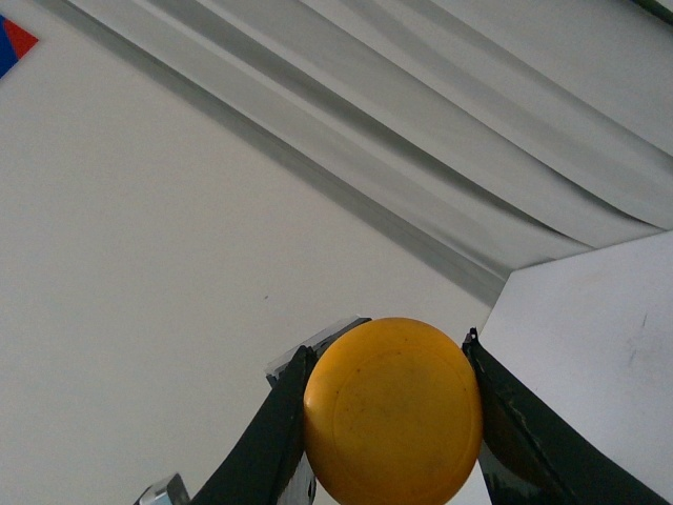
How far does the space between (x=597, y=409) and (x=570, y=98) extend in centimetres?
37.1

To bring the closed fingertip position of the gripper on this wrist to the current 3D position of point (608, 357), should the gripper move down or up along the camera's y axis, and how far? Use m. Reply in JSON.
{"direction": "down", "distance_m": 0.108}

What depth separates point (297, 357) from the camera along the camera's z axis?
0.306 feet

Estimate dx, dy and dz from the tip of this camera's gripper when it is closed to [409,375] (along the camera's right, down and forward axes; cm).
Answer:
(0.6, 0.0, -2.0)

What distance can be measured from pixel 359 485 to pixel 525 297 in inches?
32.39

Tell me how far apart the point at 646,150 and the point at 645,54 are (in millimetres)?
131

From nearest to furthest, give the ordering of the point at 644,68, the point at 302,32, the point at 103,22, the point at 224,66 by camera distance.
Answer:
the point at 644,68 < the point at 302,32 < the point at 224,66 < the point at 103,22

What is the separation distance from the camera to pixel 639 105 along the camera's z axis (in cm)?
39.6

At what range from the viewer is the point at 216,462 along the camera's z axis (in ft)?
0.22

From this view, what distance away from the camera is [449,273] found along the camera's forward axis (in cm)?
92.3

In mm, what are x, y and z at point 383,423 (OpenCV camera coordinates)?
(9, 31, 78)

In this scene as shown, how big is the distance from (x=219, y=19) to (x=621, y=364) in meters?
0.72

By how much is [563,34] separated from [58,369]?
948 mm

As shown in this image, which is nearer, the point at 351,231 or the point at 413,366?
the point at 413,366

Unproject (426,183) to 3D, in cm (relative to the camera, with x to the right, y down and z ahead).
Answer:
(15.8, -13.1, 73.9)

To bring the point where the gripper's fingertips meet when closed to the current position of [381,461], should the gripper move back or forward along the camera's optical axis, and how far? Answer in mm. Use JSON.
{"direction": "back", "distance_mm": 24}

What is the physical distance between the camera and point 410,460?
3.00 inches

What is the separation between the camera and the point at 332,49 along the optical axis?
1.796ft

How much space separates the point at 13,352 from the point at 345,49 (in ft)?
2.67

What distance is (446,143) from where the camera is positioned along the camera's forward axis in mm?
606

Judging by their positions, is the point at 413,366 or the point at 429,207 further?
the point at 429,207

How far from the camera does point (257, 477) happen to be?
0.07m

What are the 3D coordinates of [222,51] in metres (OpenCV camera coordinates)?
(-0.190, -0.343, 0.689)

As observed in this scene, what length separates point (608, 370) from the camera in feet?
1.74

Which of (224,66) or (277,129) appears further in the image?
(277,129)

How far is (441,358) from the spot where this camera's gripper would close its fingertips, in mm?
22

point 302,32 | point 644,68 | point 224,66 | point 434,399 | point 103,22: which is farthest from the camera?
point 103,22
